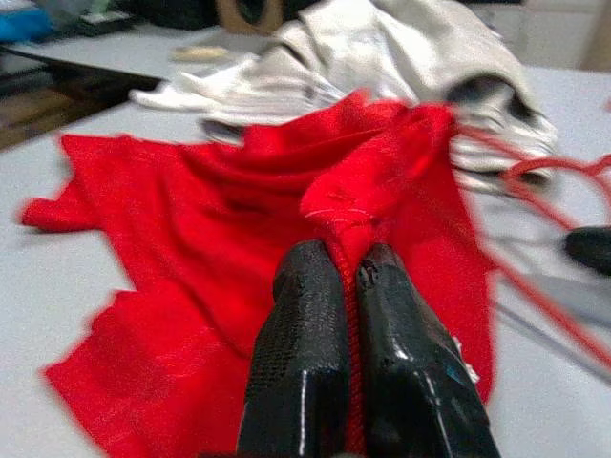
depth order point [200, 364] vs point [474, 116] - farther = point [474, 116]
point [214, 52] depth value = 77.9 cm
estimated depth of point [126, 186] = 37.3 cm
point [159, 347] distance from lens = 22.2 cm
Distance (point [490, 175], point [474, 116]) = 6.3 cm
